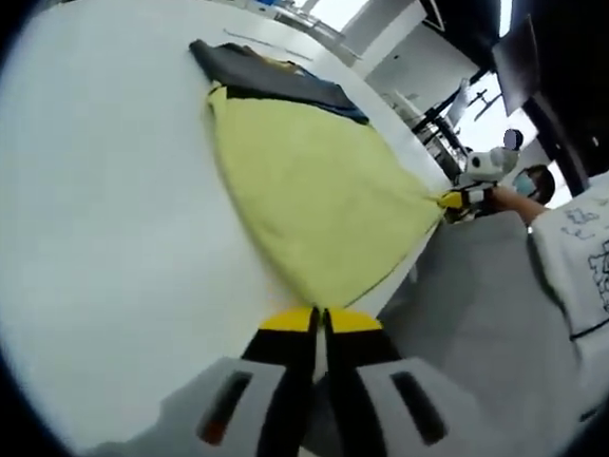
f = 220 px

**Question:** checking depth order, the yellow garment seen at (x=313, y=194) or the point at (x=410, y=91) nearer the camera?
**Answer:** The yellow garment seen at (x=313, y=194).

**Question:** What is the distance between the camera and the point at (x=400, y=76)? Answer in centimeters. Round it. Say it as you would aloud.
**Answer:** Three hundred ninety-one centimetres.

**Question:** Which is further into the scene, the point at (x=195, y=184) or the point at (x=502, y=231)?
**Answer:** The point at (x=502, y=231).

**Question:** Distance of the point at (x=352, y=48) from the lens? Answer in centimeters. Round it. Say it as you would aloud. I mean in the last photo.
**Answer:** Three hundred thirty-eight centimetres.

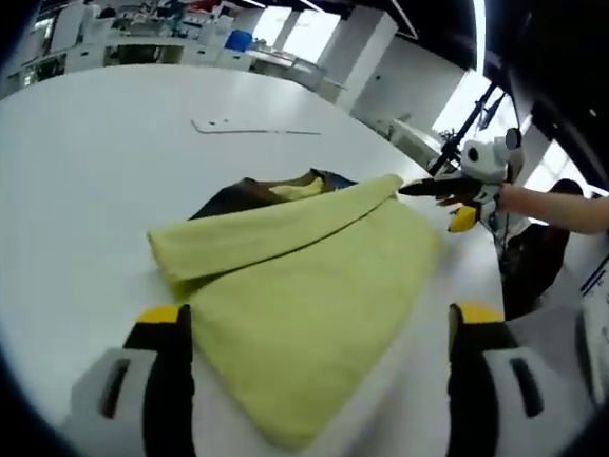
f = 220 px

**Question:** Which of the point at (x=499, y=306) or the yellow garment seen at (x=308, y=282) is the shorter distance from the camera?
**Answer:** The yellow garment seen at (x=308, y=282).

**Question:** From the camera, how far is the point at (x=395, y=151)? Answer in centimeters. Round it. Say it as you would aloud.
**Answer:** Seventy-three centimetres.

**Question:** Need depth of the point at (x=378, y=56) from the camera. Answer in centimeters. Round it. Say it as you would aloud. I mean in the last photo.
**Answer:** Three hundred forty-eight centimetres.

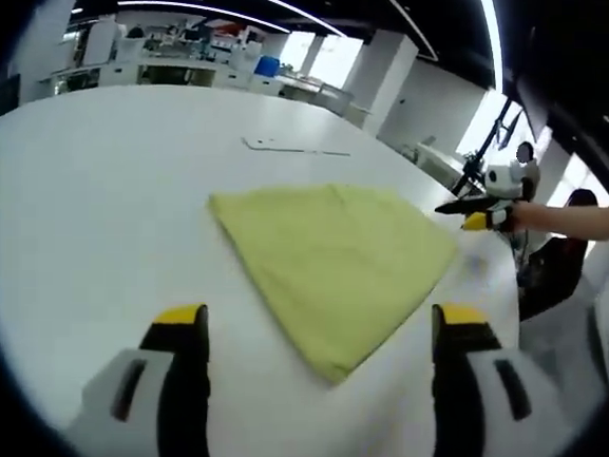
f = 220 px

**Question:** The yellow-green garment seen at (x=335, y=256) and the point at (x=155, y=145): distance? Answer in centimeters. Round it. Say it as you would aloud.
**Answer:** Thirty-one centimetres.

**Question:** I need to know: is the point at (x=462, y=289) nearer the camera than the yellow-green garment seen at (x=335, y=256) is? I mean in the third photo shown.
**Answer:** Nope.

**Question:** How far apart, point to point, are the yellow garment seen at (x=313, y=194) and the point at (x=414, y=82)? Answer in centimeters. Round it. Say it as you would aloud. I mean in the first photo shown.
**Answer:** Five hundred forty-four centimetres.

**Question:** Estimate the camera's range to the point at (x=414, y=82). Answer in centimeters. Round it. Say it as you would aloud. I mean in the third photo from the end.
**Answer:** Three hundred eighty centimetres.

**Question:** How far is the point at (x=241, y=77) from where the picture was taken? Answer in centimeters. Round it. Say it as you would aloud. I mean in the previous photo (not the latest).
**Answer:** Sixty-five centimetres.

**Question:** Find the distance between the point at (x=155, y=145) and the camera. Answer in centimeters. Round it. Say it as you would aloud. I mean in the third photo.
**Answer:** Twenty-seven centimetres.

